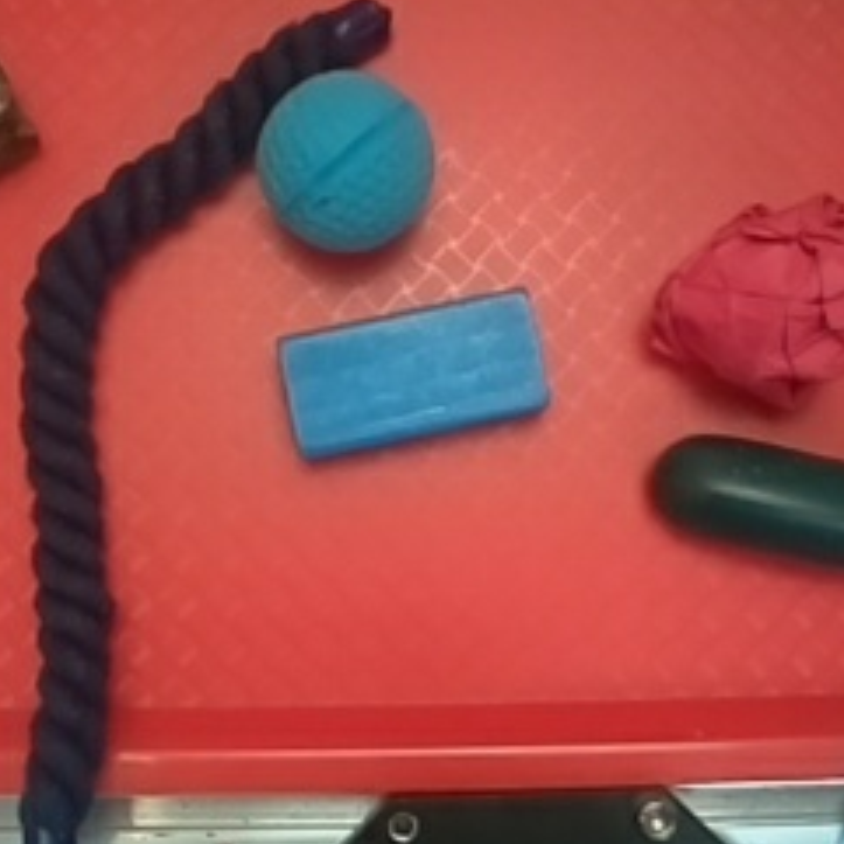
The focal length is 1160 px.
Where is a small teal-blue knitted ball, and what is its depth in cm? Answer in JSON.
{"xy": [341, 159], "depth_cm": 25.4}
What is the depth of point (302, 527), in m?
0.283
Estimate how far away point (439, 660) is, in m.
0.282
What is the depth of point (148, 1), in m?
0.290
